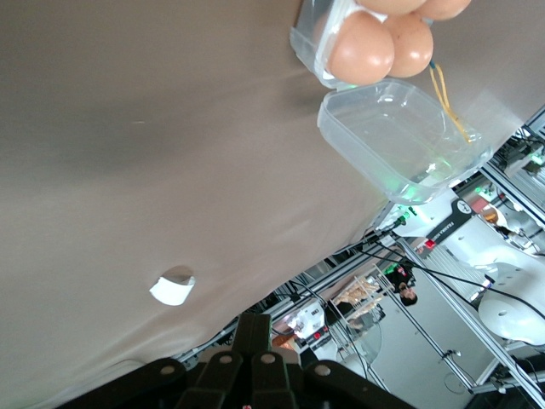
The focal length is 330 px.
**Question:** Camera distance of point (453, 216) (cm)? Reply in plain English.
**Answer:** About 79 centimetres from the camera.

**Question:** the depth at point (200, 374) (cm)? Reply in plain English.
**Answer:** Roughly 11 centimetres from the viewpoint.

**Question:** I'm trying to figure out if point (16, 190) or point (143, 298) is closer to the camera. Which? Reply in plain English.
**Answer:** Point (16, 190) is in front.

